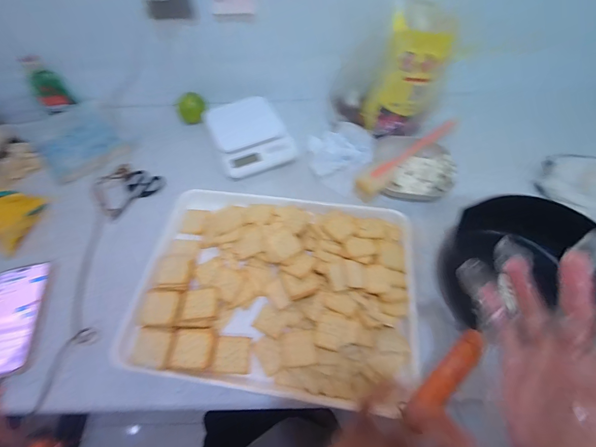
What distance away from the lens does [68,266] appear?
0.471m

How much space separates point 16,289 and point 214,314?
30.2 centimetres

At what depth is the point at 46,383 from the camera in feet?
1.250

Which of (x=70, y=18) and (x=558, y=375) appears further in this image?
(x=70, y=18)

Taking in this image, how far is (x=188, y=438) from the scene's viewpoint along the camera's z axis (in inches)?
56.12

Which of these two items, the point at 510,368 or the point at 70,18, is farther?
the point at 70,18

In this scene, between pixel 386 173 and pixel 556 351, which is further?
pixel 386 173

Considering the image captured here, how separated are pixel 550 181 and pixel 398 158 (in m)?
0.267

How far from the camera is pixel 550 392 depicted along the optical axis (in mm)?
214

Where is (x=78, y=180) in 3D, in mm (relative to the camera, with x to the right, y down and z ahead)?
(-400, -80, 533)

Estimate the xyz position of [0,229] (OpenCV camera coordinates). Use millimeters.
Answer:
(-476, 10, 464)

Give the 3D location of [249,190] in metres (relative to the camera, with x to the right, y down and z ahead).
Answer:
(-0.090, -0.062, 0.550)

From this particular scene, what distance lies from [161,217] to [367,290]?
0.390 metres

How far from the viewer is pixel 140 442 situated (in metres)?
1.279

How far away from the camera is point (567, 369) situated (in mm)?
210

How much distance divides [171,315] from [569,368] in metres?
0.408

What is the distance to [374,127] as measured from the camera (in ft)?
1.947

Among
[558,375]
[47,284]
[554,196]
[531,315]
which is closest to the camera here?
[558,375]

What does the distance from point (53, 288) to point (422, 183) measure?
0.629m

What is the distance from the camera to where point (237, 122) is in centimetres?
61.0

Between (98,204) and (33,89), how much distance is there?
0.361 metres

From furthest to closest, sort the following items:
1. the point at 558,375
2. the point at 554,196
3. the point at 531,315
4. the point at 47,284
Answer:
1. the point at 554,196
2. the point at 47,284
3. the point at 531,315
4. the point at 558,375

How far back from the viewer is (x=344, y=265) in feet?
1.459
